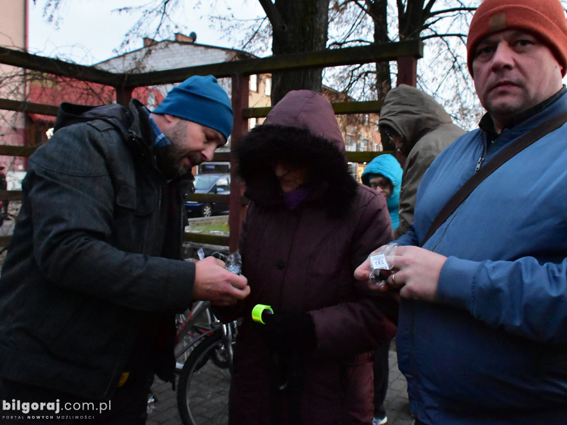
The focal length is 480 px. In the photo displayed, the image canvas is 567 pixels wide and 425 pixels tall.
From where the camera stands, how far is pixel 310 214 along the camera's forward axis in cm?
200

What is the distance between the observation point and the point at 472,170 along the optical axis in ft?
4.66

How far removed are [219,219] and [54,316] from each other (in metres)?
10.4

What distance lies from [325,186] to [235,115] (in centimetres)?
299

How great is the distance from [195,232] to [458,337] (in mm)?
4275

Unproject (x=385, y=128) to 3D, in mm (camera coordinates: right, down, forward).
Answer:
(762, -630, 3551)

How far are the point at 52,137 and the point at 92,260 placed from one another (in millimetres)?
469

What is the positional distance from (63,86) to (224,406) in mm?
4113

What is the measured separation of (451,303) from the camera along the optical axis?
116 centimetres

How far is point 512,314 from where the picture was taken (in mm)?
1062

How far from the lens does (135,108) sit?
1.94m

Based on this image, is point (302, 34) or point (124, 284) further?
point (302, 34)

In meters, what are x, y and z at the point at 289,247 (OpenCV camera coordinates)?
(0.02, 0.14, 1.95)

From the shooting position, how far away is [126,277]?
161cm

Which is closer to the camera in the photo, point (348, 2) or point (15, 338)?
point (15, 338)

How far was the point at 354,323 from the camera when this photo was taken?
1.79m

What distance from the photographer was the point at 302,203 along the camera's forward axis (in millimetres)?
2028

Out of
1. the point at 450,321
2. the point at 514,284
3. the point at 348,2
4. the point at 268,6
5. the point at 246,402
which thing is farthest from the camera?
the point at 348,2

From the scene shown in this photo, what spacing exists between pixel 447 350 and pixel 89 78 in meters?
5.34

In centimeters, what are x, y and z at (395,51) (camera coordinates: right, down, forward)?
(90, -128, 379)

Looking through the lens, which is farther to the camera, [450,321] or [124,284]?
[124,284]

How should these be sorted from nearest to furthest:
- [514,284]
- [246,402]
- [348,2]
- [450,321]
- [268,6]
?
[514,284] → [450,321] → [246,402] → [268,6] → [348,2]

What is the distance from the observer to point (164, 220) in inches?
77.2
